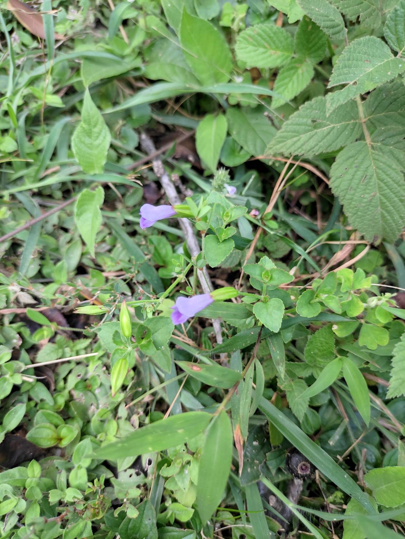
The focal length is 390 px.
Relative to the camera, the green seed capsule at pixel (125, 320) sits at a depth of 16 cm.
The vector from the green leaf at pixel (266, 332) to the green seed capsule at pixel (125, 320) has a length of 8 cm.
